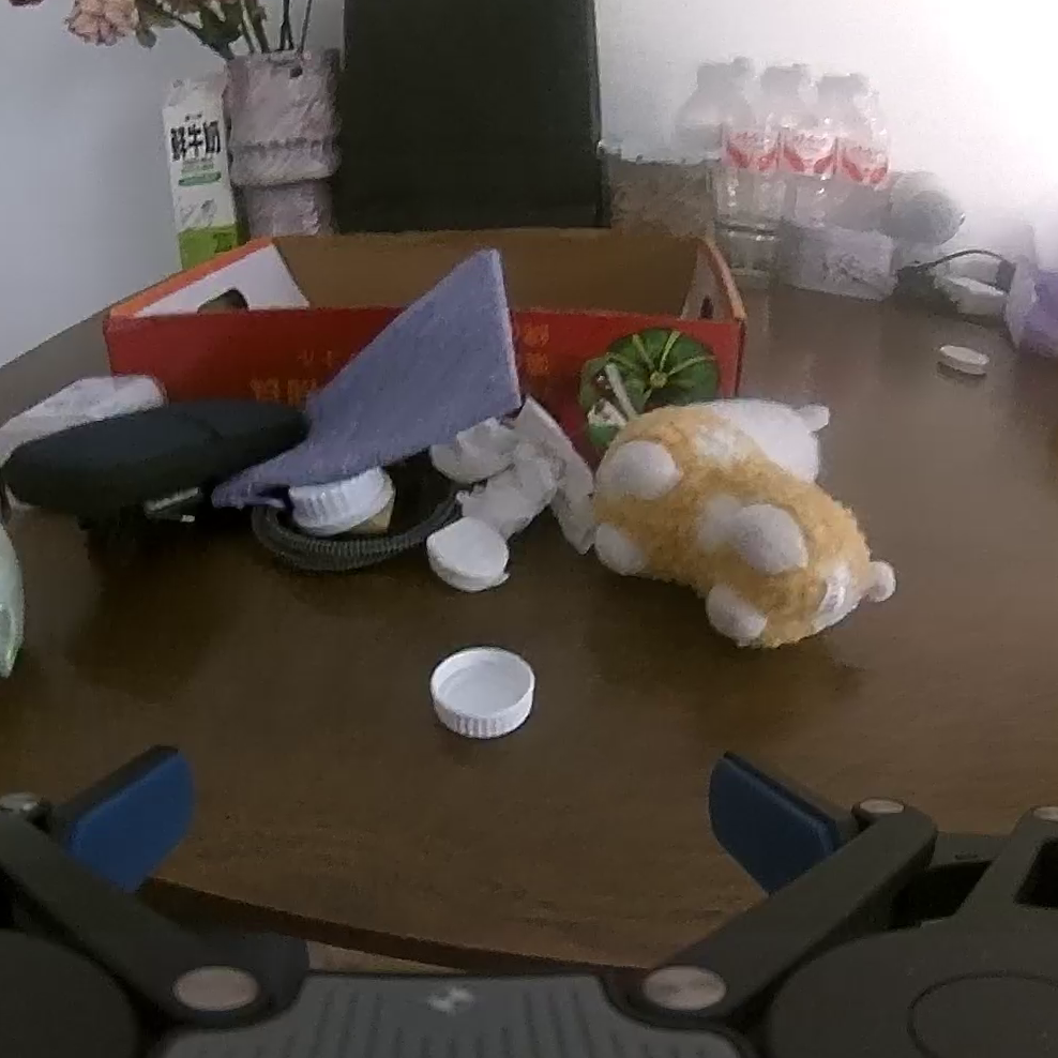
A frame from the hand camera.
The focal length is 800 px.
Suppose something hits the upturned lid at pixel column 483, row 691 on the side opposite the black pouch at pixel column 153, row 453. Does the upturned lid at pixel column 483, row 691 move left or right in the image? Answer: Left.
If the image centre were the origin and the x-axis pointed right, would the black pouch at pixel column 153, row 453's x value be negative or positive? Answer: Negative.
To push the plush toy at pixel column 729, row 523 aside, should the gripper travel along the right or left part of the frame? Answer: Right.
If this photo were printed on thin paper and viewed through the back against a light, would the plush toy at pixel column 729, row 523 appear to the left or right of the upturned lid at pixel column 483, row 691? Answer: Left.
